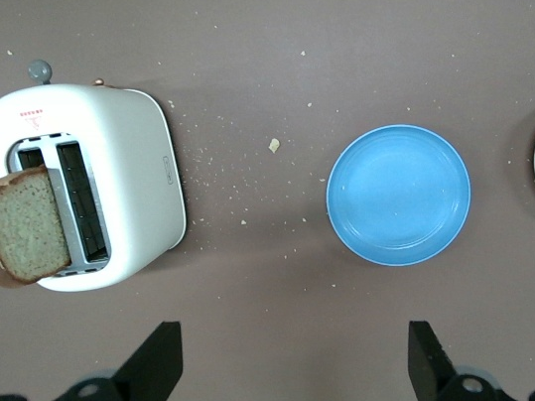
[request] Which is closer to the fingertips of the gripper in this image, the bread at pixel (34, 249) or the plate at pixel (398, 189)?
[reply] the bread
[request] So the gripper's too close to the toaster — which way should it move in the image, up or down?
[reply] down
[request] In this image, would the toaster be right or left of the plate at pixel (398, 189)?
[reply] left
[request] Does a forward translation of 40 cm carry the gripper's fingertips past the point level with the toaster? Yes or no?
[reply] yes
